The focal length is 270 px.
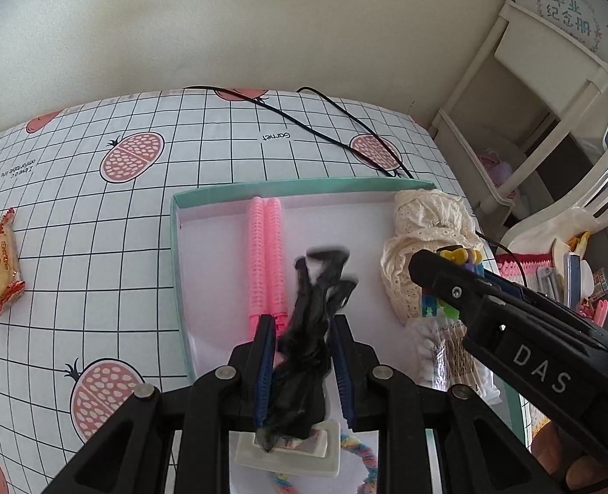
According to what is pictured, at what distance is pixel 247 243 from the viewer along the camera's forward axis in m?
0.17

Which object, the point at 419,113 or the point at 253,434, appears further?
the point at 419,113

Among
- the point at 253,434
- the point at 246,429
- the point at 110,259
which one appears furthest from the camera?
the point at 110,259

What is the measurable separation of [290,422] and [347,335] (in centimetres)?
4.5

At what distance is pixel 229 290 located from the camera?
169 millimetres

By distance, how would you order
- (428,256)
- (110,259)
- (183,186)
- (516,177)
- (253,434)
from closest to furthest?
(253,434), (428,256), (110,259), (183,186), (516,177)

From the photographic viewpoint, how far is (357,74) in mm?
359

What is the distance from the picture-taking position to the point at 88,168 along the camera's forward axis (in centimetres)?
18.7

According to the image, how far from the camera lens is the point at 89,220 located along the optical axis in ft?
0.55

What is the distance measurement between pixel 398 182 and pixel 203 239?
0.563 ft

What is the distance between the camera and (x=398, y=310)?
0.18 m

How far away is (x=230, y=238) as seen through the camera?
0.19 metres

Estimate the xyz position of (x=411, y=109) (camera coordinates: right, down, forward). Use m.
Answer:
(0.202, -0.260, 0.425)

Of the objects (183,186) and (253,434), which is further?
(183,186)

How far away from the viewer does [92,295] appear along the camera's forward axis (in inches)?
5.61

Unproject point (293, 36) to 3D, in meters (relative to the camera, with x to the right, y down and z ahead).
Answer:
(-0.014, -0.298, 0.291)

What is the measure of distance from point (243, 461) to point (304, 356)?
6.0 centimetres

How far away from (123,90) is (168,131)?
198 millimetres

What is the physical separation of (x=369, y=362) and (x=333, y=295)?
5.6 centimetres

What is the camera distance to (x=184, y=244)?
174 mm

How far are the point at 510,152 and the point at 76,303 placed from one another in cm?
78.2

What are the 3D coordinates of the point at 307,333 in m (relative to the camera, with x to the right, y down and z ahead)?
(0.002, 0.041, 0.121)

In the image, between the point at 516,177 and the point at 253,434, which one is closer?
the point at 253,434
